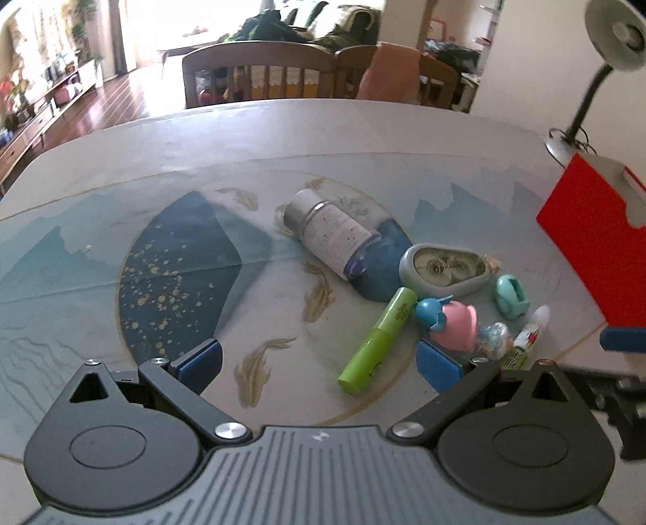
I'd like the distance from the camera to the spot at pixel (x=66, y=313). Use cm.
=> 17.0 centimetres.
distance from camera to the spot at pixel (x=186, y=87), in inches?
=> 27.4 inches.
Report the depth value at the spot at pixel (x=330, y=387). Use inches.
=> 6.7 inches.
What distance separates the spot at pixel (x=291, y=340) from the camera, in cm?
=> 18.6 centimetres.
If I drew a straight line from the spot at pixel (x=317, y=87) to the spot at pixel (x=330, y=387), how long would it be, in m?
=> 0.830 metres.
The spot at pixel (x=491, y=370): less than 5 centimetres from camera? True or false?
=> False.
